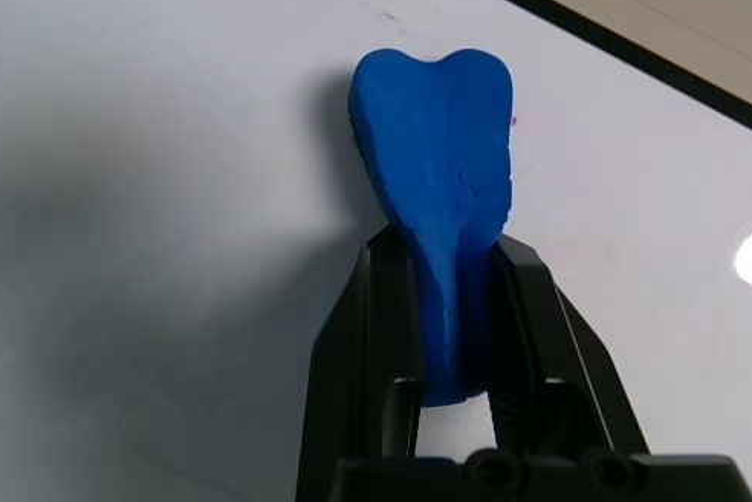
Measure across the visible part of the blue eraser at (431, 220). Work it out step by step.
Real size ≈ 7.3 cm
Endpoints: (431, 61), (431, 406)
Size in the image = 406 - 61 = 345 px
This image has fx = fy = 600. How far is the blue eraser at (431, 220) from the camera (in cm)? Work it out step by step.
Distance from the camera = focal length * real size / size in the image = 600 * 7.3 / 345 = 12.7 cm
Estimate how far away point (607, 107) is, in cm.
17.1
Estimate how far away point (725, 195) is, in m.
0.167
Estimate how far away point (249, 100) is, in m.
0.169
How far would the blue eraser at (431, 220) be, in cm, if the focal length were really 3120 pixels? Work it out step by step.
Distance from the camera = focal length * real size / size in the image = 3120 * 7.3 / 345 = 66.0 cm
